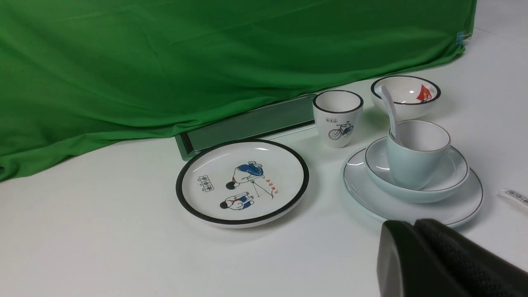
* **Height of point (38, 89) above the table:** 11.6 cm.
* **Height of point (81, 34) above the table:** 18.9 cm.
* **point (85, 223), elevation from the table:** 0.0 cm.
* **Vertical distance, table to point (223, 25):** 16.5 cm.
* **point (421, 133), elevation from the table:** 8.0 cm.
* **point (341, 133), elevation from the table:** 3.8 cm.
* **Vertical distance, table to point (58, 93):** 10.3 cm.
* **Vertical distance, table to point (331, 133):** 3.8 cm.
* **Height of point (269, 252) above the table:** 0.0 cm.
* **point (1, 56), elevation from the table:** 17.7 cm.
